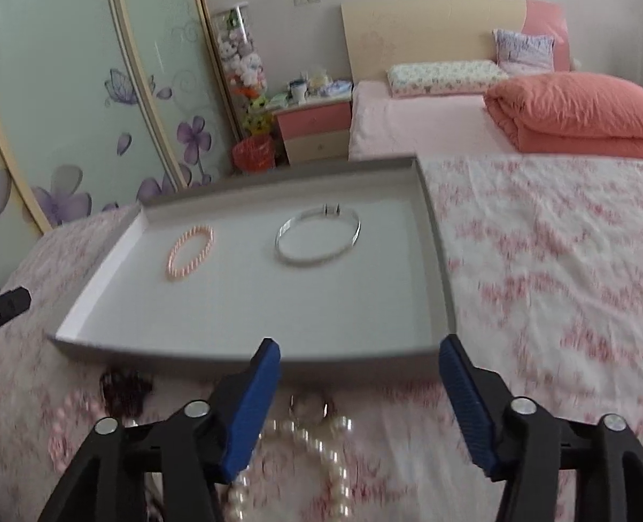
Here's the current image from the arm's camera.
What's farther from the viewpoint: the surface at column 574, row 259 or the surface at column 272, row 92?
the surface at column 272, row 92
How far back from the lens is the surface at column 307, row 125? Round it.
184 cm
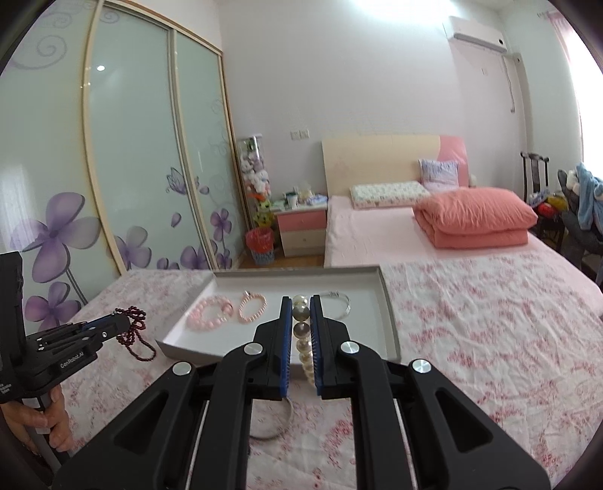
What's farther from the viewpoint: the surface at column 444, row 186 or the surface at column 379, row 332?
the surface at column 444, row 186
How far back from the lens is the surface at column 302, row 198? Round it.
217 cm
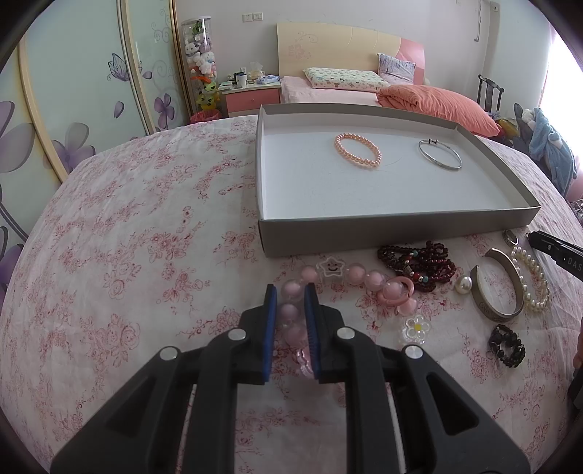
What's farther from the viewpoint: the surface at column 141, row 286 or the surface at column 245, row 52?
the surface at column 245, row 52
How far back from the lens is the surface at column 316, row 77? Round it.
138 cm
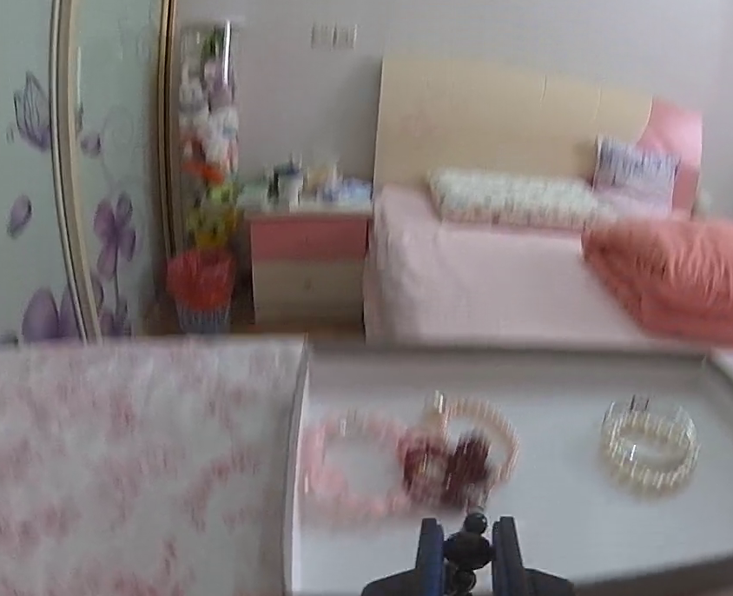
What's farther from the viewpoint: the surface at column 319, row 51 or the surface at column 78, row 211?
the surface at column 319, row 51
How far back from the lens is the surface at column 343, row 3? Round it.
197 cm
